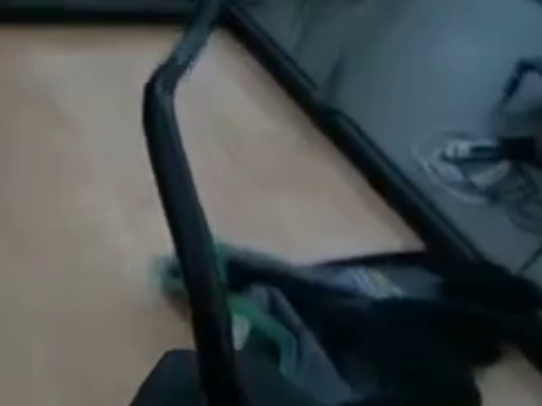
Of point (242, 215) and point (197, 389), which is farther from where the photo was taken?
point (242, 215)

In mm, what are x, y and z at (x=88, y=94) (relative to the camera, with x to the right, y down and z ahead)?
(-149, -88, 579)

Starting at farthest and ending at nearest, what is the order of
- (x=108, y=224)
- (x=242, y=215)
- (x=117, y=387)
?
(x=242, y=215) → (x=108, y=224) → (x=117, y=387)

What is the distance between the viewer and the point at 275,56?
0.705m

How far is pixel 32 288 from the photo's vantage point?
39.9 cm

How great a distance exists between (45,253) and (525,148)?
8.038 feet

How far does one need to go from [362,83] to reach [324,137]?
217.8cm

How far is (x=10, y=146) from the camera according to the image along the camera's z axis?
0.494m

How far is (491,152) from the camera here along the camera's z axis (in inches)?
102.42

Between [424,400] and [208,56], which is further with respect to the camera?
[208,56]

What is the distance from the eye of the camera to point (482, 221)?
7.451 feet

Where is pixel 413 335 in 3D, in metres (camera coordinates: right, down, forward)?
(0.076, 0.074, 0.414)

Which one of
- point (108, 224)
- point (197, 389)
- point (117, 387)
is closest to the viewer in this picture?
point (197, 389)

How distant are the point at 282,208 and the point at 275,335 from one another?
0.176 m

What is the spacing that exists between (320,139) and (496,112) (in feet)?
7.909

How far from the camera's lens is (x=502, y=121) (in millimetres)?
2871

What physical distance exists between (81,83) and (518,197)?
2.072 metres

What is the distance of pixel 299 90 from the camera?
674 millimetres

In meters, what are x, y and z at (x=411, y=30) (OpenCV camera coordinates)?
(0.581, -0.736, 3.327)

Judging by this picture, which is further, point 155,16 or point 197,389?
point 155,16

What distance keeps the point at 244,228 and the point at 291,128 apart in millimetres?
159

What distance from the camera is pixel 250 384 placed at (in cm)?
9.1

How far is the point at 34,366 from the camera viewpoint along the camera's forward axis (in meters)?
0.357
